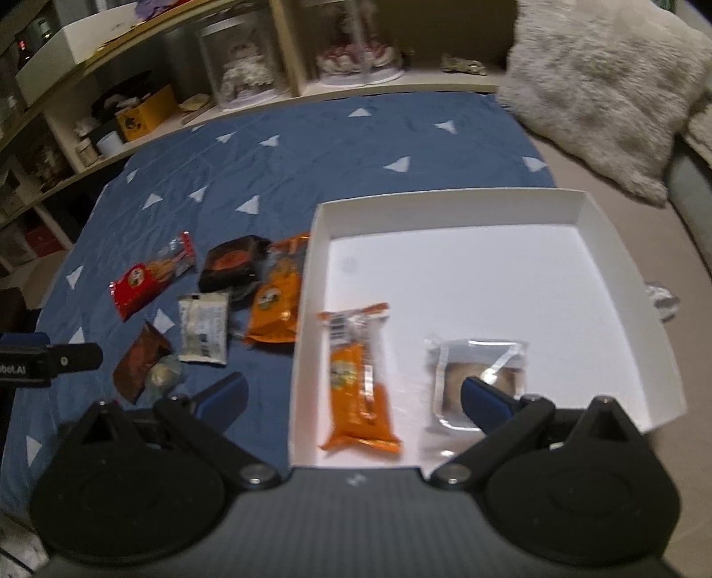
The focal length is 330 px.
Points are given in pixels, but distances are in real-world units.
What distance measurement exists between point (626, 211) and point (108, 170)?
118.9 cm

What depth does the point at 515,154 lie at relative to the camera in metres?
0.416

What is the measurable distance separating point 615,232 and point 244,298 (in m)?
0.408

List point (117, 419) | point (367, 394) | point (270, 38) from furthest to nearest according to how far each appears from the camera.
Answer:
point (270, 38) > point (367, 394) > point (117, 419)

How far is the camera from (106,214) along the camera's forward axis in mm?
466

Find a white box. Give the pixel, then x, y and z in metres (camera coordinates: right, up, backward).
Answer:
(596, 240), at (0.272, 0.069, -0.297)

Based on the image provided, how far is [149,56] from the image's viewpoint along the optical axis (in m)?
0.651

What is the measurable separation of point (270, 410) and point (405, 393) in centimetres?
11.7

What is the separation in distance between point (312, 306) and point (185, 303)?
0.460 feet

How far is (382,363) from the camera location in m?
0.282

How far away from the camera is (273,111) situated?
0.562 meters

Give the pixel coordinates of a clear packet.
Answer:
(454, 385)

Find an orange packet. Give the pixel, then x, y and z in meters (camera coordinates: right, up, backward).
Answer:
[361,378], at (0.004, -0.058, -0.245)

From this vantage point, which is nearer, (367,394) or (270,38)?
(367,394)

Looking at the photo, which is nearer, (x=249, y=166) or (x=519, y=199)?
(x=519, y=199)

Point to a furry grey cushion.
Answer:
(605, 89)

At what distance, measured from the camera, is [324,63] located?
22.59 inches

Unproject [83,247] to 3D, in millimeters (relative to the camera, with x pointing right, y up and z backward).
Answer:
(-474, 94, -426)

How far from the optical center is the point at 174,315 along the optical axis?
341mm

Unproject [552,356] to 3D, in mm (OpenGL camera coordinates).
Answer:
(178, -50, -259)

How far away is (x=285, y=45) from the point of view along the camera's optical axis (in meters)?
0.488
